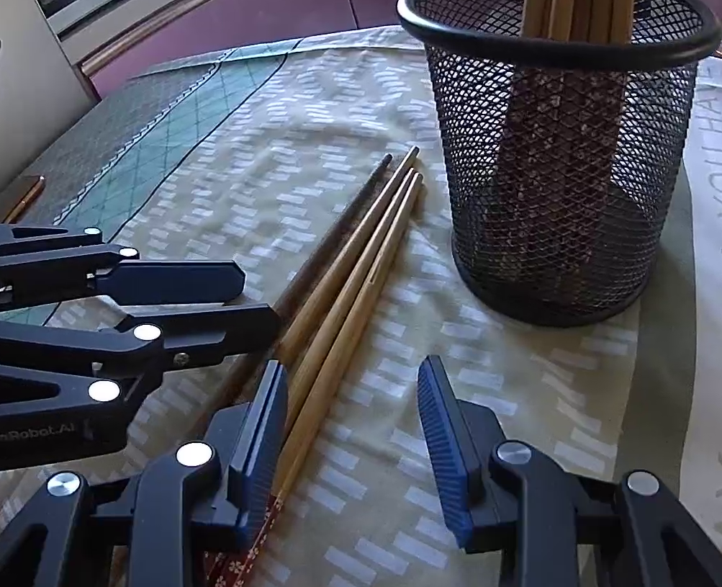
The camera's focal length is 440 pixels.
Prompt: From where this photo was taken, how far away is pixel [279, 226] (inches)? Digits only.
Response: 7.9

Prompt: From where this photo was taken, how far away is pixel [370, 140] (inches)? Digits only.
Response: 8.8

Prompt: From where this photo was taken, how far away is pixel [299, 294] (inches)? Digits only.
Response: 6.6

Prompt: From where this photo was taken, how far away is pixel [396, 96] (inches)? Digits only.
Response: 9.7

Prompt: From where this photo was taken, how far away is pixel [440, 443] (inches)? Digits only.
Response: 3.7

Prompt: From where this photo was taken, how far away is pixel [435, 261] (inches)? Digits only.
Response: 6.4

